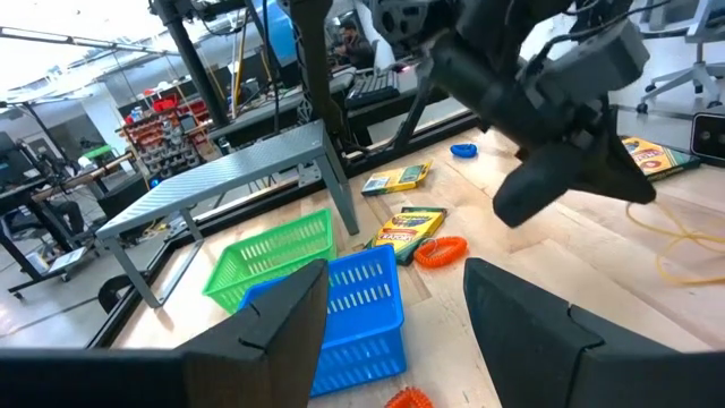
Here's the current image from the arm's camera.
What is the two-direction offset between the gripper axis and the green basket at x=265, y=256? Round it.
left 15 cm, down 17 cm
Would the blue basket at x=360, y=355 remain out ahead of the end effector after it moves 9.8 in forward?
no
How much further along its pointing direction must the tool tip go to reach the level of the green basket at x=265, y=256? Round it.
34 cm
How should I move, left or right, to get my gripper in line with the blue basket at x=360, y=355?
left
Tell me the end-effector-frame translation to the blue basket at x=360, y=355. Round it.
left 1 cm, down 14 cm, forward 12 cm
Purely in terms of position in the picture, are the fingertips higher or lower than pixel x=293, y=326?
higher
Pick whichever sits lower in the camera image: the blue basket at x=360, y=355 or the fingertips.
the blue basket at x=360, y=355
